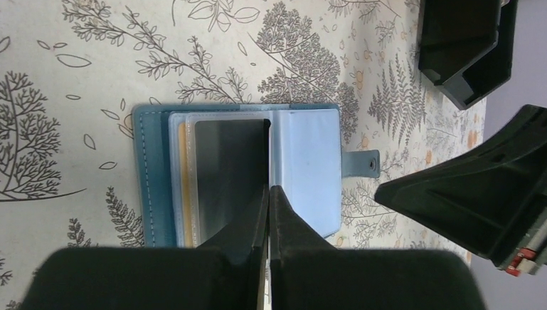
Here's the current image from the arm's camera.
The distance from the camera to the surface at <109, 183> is 13.0cm.
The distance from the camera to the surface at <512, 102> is 67.8cm.
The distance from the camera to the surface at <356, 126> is 27.2cm.
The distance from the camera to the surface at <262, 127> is 17.9cm.
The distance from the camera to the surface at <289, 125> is 19.6cm.
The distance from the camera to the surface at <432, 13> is 36.3cm.
